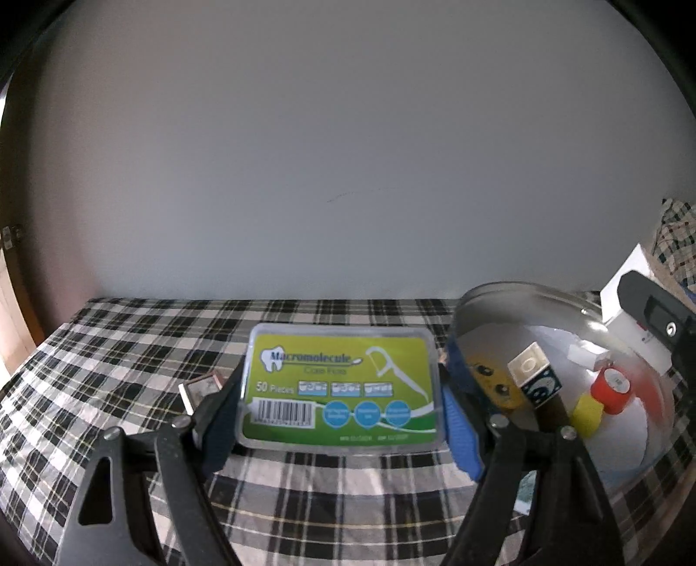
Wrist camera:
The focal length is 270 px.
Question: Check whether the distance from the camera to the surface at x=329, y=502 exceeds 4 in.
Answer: yes

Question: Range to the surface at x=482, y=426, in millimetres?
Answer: about 68 mm

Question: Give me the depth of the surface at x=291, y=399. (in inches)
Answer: about 3.4 in

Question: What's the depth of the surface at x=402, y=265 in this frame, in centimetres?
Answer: about 35.3 cm

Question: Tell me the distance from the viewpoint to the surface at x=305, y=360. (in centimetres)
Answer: about 9.5 cm

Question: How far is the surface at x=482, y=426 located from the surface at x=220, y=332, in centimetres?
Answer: about 29.8 cm

